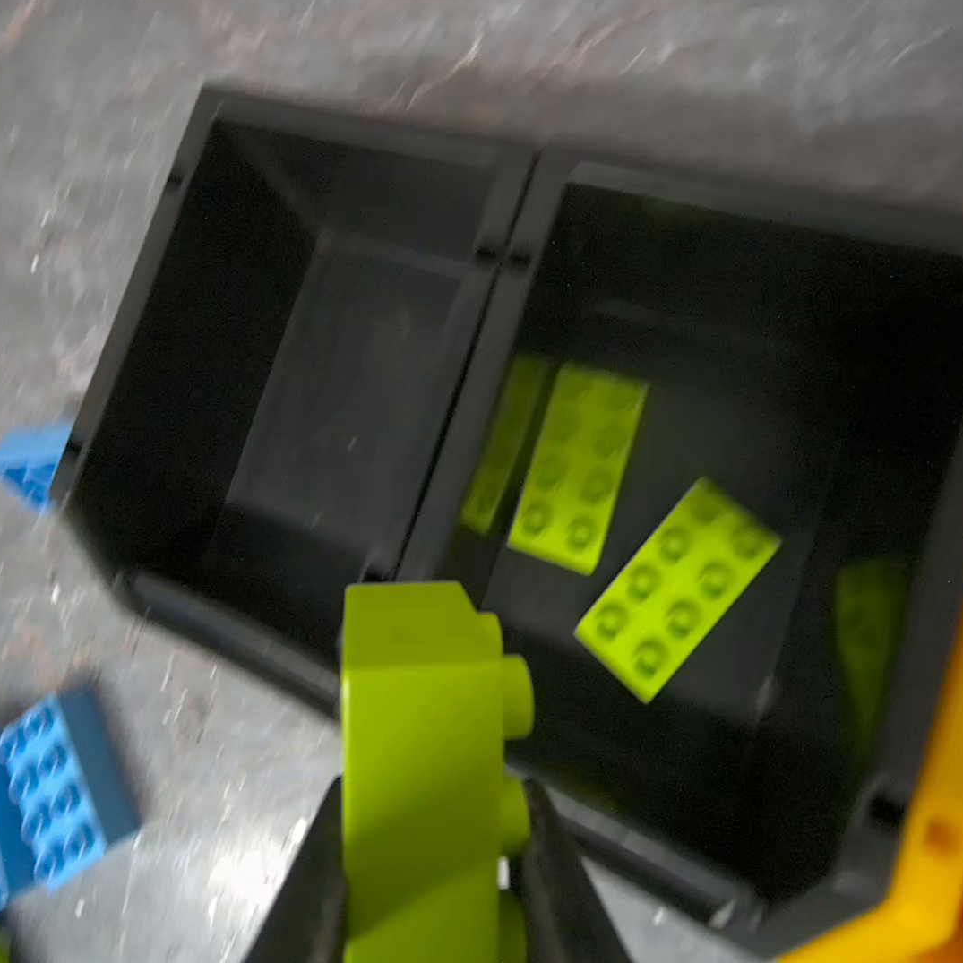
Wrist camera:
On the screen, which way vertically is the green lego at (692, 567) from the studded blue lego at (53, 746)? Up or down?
up

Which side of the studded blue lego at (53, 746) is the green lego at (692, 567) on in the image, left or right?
right

